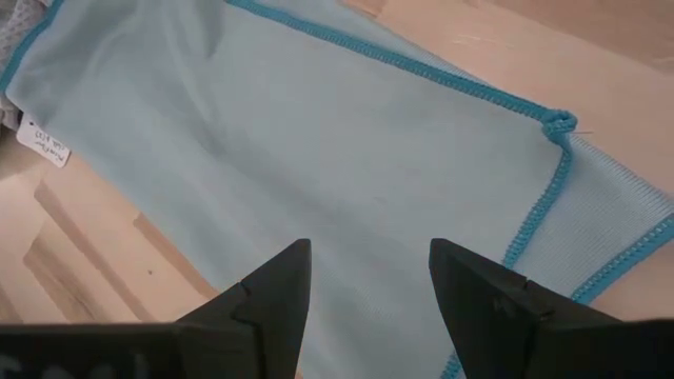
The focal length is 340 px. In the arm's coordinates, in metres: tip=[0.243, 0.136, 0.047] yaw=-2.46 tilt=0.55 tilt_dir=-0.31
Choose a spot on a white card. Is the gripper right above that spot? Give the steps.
White card: pixel (34, 138)
Where the gripper would land: (402, 240)
Gap right in the image: about -0.293 m
Gap up in the image: about 0.075 m
Image right, in the arm's axes = (cos(yaw), sin(yaw)) = (cos(-2.46), sin(-2.46)) = (-0.777, -0.630)
Image up, in the arm's axes = (-sin(yaw), cos(yaw)) = (0.630, -0.777)
Move = gap right * image right + gap up * image up = -0.293 * (-0.777, -0.630) + 0.075 * (0.630, -0.777) = (0.275, 0.126) m
Goal = tip + move = (0.243, 0.136) + (0.275, 0.126) = (0.518, 0.262) m
Length of the move = sqrt(0.275^2 + 0.126^2) = 0.302 m
Lined up (within 0.02 m)? 0.302 >= 0.02, so no
